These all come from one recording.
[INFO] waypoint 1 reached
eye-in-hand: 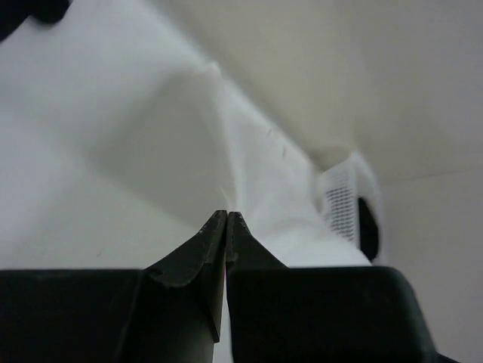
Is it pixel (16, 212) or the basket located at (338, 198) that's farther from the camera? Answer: basket located at (338, 198)
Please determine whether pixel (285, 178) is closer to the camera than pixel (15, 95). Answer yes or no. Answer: No
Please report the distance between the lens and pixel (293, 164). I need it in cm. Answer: 72.2
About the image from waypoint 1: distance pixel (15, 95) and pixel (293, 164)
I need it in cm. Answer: 56.8
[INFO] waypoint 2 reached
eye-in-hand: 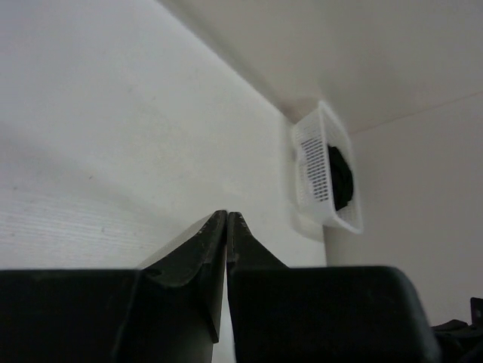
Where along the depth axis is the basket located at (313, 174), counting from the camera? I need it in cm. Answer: 76.2
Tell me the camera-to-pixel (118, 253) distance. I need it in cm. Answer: 35.7
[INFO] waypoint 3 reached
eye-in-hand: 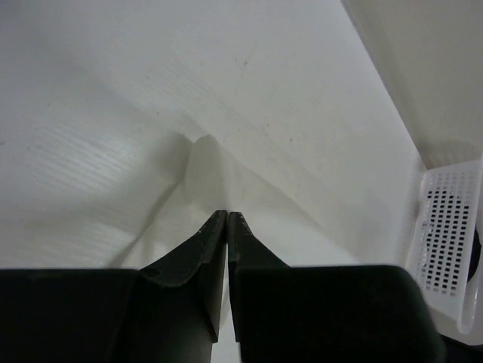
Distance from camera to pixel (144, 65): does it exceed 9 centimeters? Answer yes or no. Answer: Yes
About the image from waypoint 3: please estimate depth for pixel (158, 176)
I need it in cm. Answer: 20.2
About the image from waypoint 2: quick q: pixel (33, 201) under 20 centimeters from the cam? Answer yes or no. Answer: No
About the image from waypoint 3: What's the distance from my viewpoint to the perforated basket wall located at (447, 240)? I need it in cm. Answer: 56.1
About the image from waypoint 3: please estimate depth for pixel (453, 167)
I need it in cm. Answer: 60.8
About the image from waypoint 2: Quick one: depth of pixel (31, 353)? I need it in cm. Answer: 2.8
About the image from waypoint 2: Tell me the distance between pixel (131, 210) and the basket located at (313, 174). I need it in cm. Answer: 51.1
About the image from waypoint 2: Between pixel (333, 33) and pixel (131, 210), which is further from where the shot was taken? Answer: pixel (333, 33)
